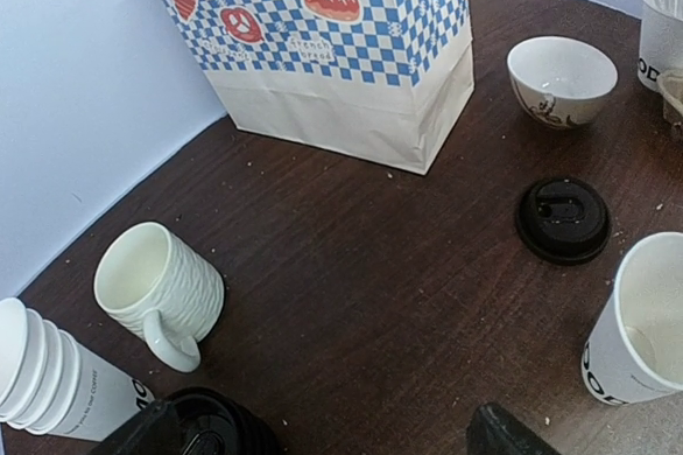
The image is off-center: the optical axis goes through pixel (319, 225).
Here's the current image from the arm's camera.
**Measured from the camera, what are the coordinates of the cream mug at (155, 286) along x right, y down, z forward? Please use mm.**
[-130, 49, 289]

